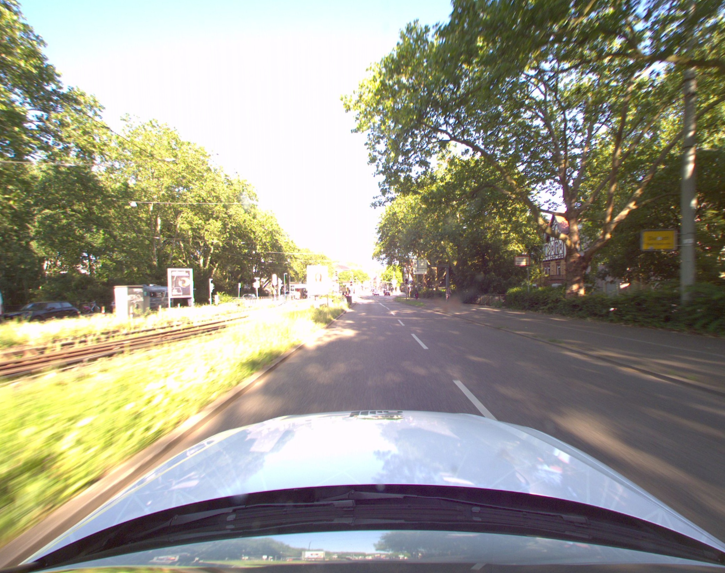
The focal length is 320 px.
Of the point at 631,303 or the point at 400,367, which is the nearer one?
the point at 400,367

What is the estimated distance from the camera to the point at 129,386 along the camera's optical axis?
4.16 meters

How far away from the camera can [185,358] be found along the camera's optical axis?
6989 mm

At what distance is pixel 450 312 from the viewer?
2160 centimetres

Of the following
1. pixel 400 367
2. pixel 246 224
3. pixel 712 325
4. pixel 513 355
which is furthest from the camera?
pixel 246 224

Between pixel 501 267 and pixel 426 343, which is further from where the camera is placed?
pixel 501 267

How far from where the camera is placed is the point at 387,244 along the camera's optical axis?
54.2 m

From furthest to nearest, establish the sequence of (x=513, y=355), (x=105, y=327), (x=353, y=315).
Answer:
(x=353, y=315)
(x=105, y=327)
(x=513, y=355)

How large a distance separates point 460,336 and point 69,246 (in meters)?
48.3

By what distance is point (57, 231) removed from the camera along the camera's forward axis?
121 feet

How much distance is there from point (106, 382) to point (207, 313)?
20545 millimetres

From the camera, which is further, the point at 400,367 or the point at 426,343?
the point at 426,343

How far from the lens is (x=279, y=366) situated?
6736 millimetres

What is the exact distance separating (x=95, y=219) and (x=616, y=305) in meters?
44.3

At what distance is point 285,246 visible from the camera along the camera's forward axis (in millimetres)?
75919

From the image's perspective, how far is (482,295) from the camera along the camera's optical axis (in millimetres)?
29544

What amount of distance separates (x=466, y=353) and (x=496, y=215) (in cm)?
1864

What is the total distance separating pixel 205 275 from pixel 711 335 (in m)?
55.7

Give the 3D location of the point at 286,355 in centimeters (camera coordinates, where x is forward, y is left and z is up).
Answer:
(759, 176, -159)

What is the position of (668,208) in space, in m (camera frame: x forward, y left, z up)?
(21.67, -21.20, 5.31)

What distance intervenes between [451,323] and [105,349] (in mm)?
12855

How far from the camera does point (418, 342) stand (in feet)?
30.8

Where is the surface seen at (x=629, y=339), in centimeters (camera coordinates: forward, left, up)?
(869, -739, -146)
